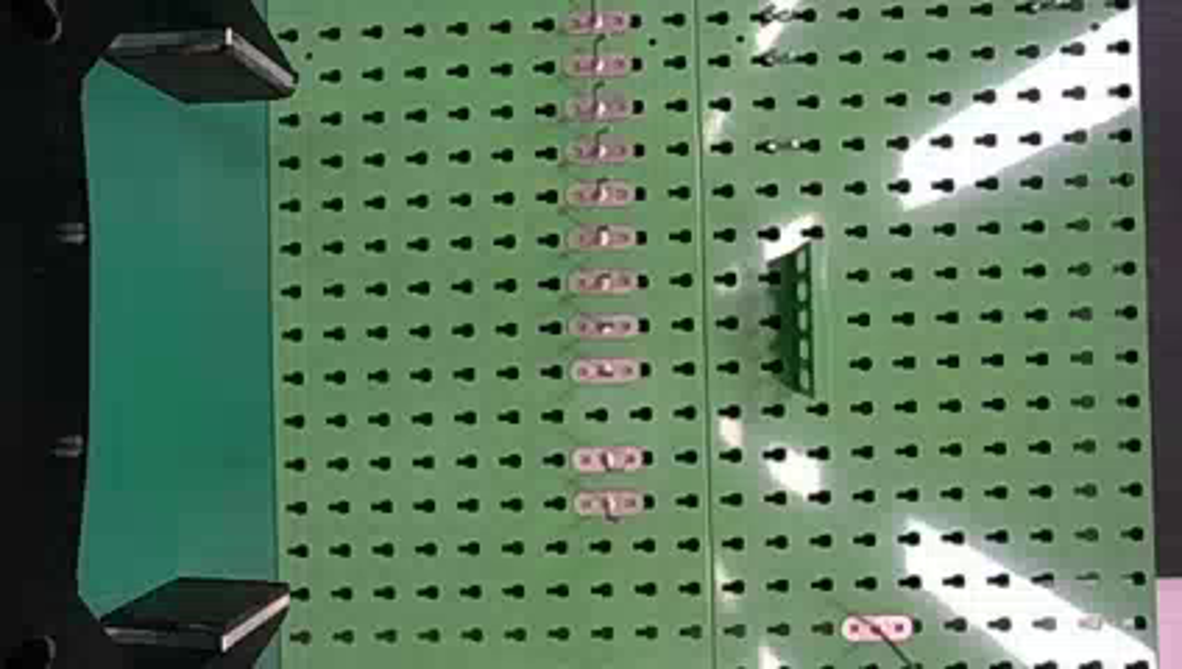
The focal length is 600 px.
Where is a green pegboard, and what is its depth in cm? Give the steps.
Pixel: (885, 413)
Opposite edges: (277, 334), (1144, 334)
Span in the image = 1144 - 277 = 867 px
Actual span: about 98.9 cm
Distance = focal length * actual span / span in the image = 600 * 98.9 / 867 = 68.4 cm
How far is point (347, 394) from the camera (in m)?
0.69
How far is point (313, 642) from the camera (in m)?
0.69
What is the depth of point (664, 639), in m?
0.68
